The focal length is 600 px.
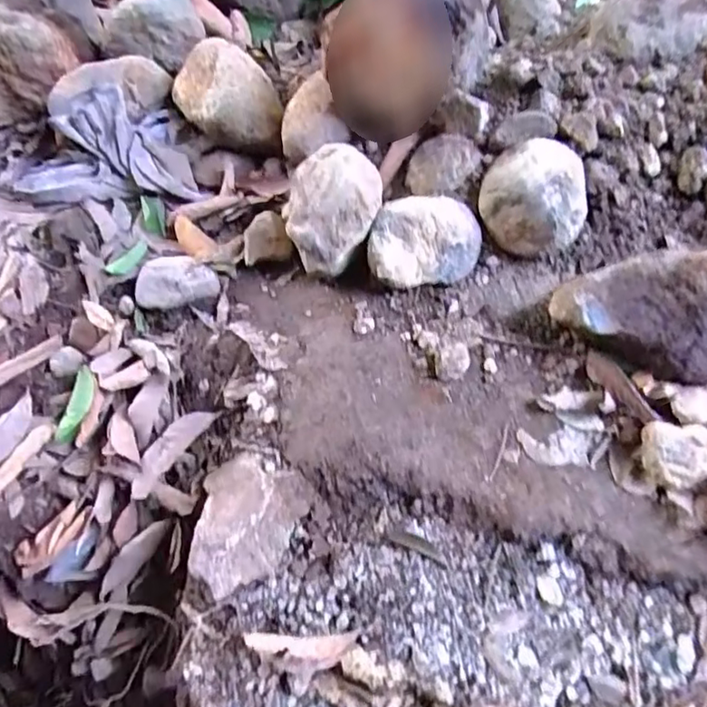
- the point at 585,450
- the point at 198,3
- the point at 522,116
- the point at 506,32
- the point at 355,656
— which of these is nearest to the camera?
the point at 355,656

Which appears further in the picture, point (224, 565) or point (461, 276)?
point (461, 276)

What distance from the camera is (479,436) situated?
0.559 meters

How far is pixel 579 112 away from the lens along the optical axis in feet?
2.066

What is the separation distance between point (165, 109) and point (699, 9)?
2.097 feet

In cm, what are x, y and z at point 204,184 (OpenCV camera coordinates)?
(-18.9, -21.3, 76.2)

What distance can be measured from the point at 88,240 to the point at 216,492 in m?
0.372

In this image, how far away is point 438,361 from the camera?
58.6cm

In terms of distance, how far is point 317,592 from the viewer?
53.7 cm

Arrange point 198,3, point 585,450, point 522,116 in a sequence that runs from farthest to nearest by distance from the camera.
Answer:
1. point 198,3
2. point 522,116
3. point 585,450

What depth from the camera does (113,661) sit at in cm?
65.7

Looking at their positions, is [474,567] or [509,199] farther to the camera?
[509,199]

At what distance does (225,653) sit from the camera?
1.764 feet

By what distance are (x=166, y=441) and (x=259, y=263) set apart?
22.7 centimetres

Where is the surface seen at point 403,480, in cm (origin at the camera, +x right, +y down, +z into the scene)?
(4.6, 11.8, 54.4)

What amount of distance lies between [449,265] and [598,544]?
306 mm

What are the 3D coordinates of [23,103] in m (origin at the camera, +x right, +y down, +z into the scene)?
(-0.471, -0.355, 0.860)

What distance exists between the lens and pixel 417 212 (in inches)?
24.25

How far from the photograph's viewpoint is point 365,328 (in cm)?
62.5

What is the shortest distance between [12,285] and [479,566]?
620 mm

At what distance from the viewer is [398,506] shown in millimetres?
545

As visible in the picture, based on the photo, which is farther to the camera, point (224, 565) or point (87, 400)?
point (87, 400)

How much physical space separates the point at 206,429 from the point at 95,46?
635mm
